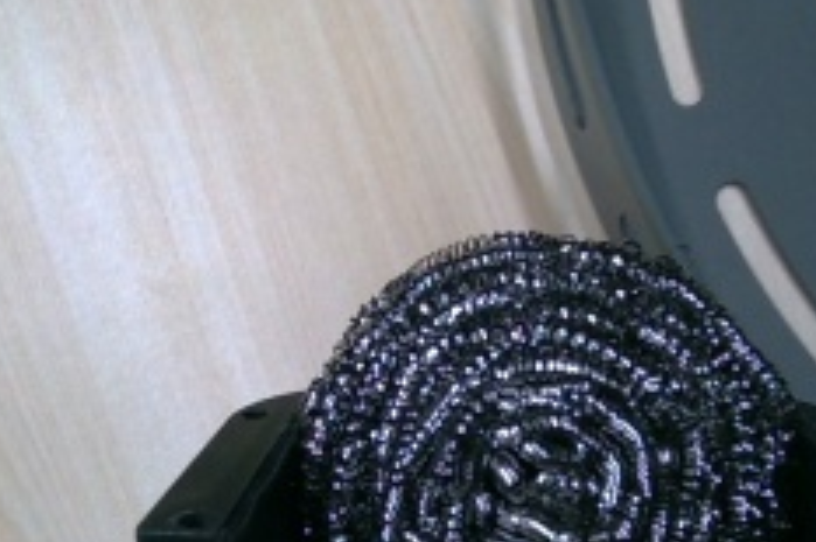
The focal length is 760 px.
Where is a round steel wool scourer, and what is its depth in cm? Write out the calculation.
Position in the image: (548, 414)
Opposite edges: (307, 478), (779, 503)
Size in the image = √((779 - 307)² + (503 - 478)²) = 473 px
Real size ≈ 5.2 cm
Depth = focal length · real size / size in the image = 760 · 5.2 / 473 = 8.4 cm
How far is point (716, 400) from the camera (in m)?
0.082
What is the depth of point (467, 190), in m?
0.183
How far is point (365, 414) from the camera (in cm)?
8.3
